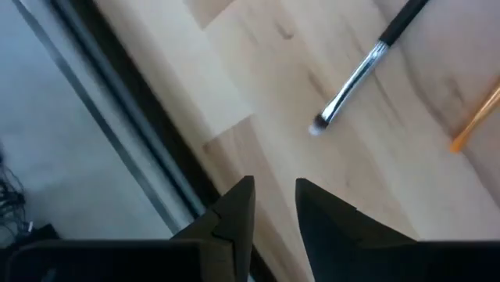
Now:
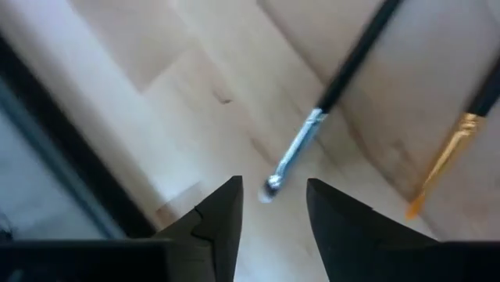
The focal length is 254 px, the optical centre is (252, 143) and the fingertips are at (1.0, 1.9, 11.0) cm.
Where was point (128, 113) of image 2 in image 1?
[187, 49]
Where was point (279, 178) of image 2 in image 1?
[332, 112]
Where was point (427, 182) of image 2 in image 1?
[475, 120]
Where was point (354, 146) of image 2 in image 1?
[407, 84]
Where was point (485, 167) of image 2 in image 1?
out of view
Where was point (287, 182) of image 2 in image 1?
[339, 117]
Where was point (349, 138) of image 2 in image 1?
[404, 76]
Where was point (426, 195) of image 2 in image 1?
[471, 132]
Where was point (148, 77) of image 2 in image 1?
[213, 12]
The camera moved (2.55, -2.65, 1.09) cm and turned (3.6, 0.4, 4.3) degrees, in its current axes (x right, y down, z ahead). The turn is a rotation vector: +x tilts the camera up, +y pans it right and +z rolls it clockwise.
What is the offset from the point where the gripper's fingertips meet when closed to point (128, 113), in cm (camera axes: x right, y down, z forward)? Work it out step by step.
Same point in image 1: (187, 49)
Lens distortion: small
Corrected for the turn = (187, 49) rotated by (-3.6, -0.4, -4.3) degrees = (180, 72)
Disparity in x = 180 - 128 = 52 px
Pixels from centre = 180 - 252 = -72 px
Depth = (focal length * move right - pixels from centre * move ahead) / disparity = (254 * 2.55 - (-72) * 1.09) / 52 = (647.7 - (-78.48)) / 52 = 726.18 / 52 = 14.0 cm
Right of the camera = (x - centre x) * depth / focal length = (128 - 252) * 14.0 / 254 = -6.8 cm
Down from the camera = (y - centre y) * depth / focal length = (113 - 143) * 14.0 / 254 = -1.7 cm
From the fingertips = (right, down, depth) - fingertips = (-6.8, -1.7, 14.0) - (1.0, 1.9, 11.0) = (-7.8, -3.6, 3.0) cm
Between the fingers? no
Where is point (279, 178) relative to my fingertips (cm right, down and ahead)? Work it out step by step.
Same point in image 1: (332, 112)
Lens distortion: small
Corrected for the turn = (332, 112) rotated by (-3.6, -0.4, -4.3) degrees = (328, 122)
Disparity in y = 122 - 178 = -56 px
Pixels from centre = 122 - 143 = -21 px
Depth = (focal length * move down - pixels from centre * move ahead) / disparity = (254 * (-2.65) - (-21) * 1.09) / (-56) = (-673.1 - (-22.89)) / (-56) = -650.21 / (-56) = 11.6 cm
Right of the camera = (x - centre x) * depth / focal length = (279 - 252) * 11.6 / 254 = 1.2 cm
Down from the camera = (y - centre y) * depth / focal length = (178 - 143) * 11.6 / 254 = 1.6 cm
From the fingertips = (right, down, depth) - fingertips = (1.2, 1.6, 11.6) - (1.0, 1.9, 11.0) = (0.2, -0.3, 0.6) cm
Between the fingers? maybe
